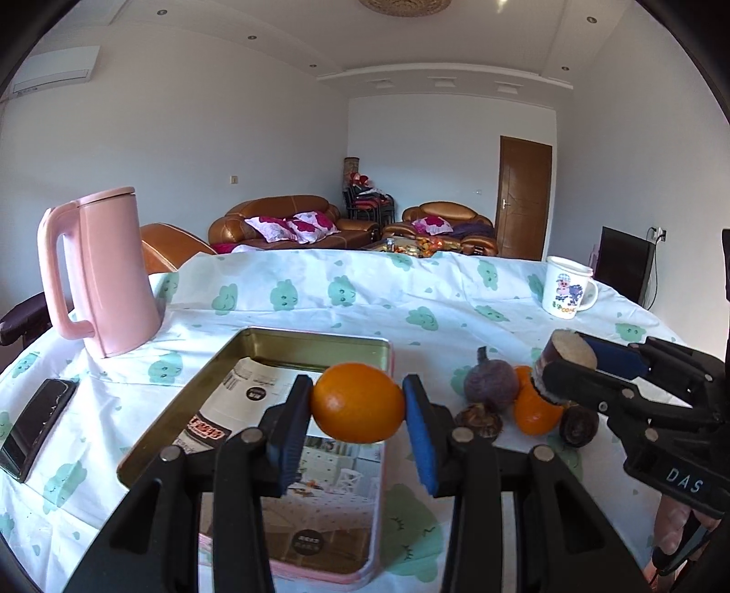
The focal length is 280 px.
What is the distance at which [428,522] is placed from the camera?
0.13 m

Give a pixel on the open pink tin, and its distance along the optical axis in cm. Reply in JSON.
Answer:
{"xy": [320, 347], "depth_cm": 26.2}

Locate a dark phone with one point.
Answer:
[37,427]

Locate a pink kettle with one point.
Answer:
(98, 274)

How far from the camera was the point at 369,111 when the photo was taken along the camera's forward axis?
3.90 m

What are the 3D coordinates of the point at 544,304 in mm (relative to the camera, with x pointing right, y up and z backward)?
(353, 15, -440)

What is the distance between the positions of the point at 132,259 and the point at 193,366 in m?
0.18

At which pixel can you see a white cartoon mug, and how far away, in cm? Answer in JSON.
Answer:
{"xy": [566, 292], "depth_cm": 38.8}

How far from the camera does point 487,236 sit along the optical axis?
3.31 m

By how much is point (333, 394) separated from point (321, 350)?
0.543 feet

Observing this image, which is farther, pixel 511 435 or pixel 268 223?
pixel 268 223

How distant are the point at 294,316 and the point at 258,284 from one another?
92 mm

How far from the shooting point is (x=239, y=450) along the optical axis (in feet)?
0.22

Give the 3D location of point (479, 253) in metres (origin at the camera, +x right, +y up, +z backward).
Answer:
(1.481, 0.706, -3.099)

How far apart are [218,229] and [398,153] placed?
318.8 centimetres

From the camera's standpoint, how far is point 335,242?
2831 mm

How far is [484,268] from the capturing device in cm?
48.9

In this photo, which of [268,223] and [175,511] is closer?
[175,511]

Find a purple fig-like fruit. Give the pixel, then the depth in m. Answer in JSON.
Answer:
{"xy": [491, 386], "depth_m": 0.203}

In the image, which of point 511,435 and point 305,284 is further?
point 305,284

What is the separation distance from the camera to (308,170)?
355.7 cm

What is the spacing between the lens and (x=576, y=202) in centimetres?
246.0
